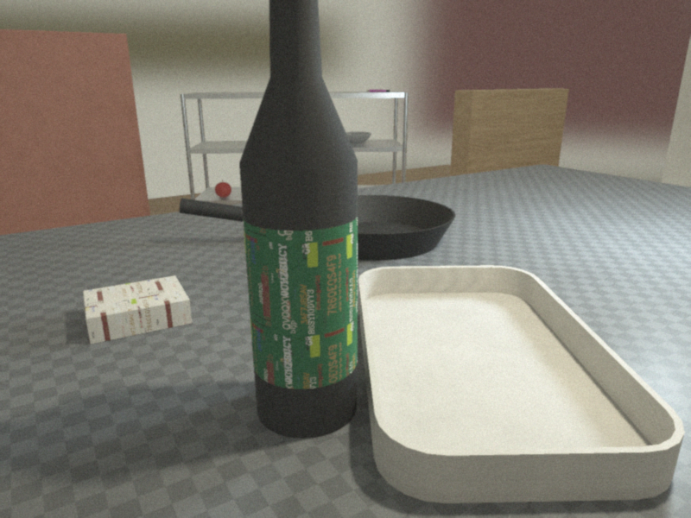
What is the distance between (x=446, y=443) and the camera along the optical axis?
0.349m

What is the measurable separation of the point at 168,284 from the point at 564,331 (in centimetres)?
40.3

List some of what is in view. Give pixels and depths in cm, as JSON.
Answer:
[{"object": "tray", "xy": [503, 393], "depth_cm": 40.4}, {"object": "box", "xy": [136, 308], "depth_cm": 49.8}]

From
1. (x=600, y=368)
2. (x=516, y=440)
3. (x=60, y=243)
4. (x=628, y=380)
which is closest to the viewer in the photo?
(x=516, y=440)

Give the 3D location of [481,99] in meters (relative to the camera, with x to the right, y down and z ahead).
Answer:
(0.622, -0.729, 2.360)

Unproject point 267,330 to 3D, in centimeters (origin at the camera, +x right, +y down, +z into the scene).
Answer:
(-5.1, 4.7, 33.9)

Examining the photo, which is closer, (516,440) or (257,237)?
(257,237)

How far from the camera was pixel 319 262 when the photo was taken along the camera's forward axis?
31.9cm

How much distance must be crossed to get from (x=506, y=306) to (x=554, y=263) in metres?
0.181

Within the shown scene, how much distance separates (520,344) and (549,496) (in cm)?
18.9

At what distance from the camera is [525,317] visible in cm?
53.2

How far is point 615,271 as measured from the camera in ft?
2.184

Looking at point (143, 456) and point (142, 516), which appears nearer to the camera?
point (142, 516)

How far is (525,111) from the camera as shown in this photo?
99.82 inches

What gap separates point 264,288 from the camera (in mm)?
329

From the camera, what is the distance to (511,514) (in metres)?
0.296

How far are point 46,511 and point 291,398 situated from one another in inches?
6.09

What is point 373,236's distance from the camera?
67.5 cm
